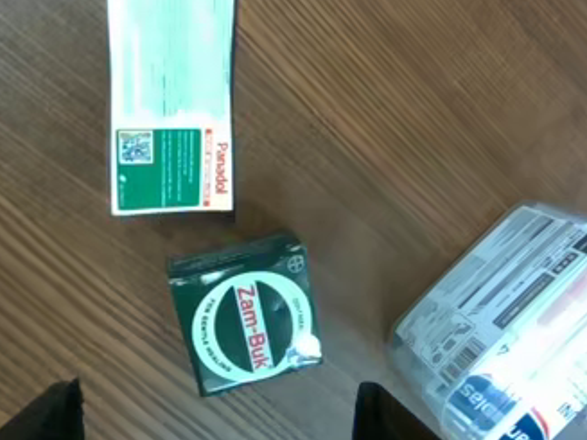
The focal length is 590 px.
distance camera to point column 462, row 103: 11.6 inches
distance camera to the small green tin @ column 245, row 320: 10.3 inches
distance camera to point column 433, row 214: 12.0 inches
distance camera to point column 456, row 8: 11.0 inches
